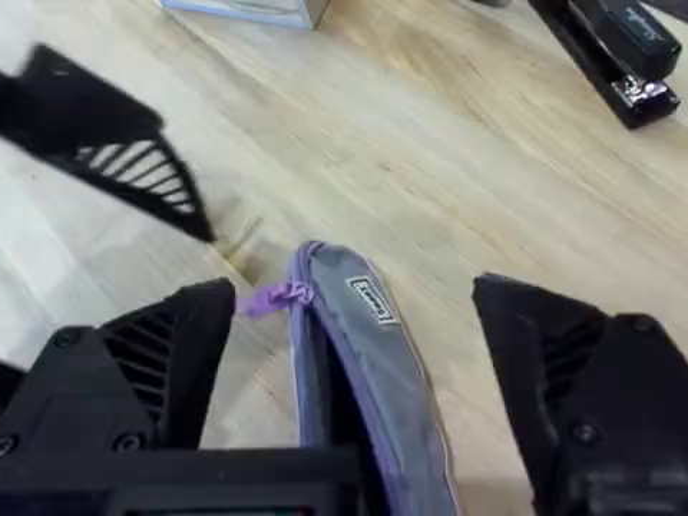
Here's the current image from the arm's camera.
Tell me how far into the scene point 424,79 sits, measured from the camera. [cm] 46.2cm.
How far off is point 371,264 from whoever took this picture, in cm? 40.6cm.
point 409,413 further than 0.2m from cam Yes.
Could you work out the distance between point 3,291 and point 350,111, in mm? 343mm.
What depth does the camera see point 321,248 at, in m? 0.349m.
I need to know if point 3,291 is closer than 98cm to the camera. Yes.
